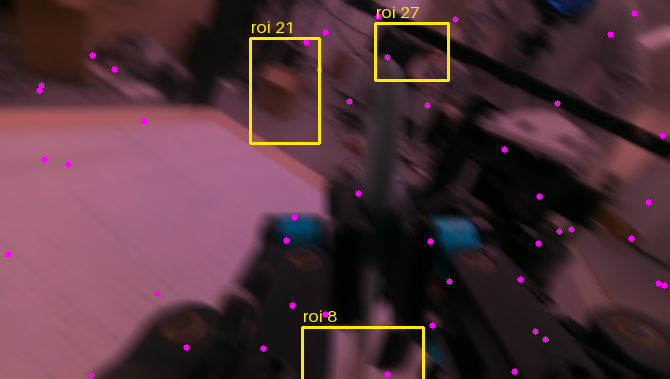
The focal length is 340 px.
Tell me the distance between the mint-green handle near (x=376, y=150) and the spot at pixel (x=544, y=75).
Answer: 1.569 m
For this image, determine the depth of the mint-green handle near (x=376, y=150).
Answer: 0.088 m
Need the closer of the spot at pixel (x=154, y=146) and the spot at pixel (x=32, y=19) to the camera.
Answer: the spot at pixel (x=154, y=146)
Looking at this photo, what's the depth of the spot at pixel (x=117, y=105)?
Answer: 1.891 m
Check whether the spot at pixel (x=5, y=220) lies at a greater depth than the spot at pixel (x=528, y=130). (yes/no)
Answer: yes
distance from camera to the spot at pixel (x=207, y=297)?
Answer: 0.307 m
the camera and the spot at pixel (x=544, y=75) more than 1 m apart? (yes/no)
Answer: yes
